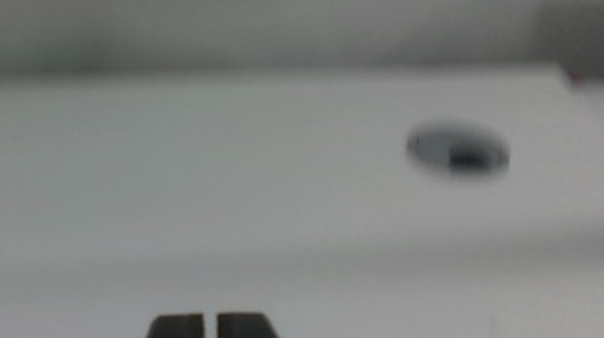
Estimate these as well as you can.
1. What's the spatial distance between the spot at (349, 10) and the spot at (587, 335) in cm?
29.1
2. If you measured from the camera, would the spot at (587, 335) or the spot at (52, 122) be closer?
spot at (587, 335)
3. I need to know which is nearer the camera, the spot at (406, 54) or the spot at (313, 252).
spot at (313, 252)
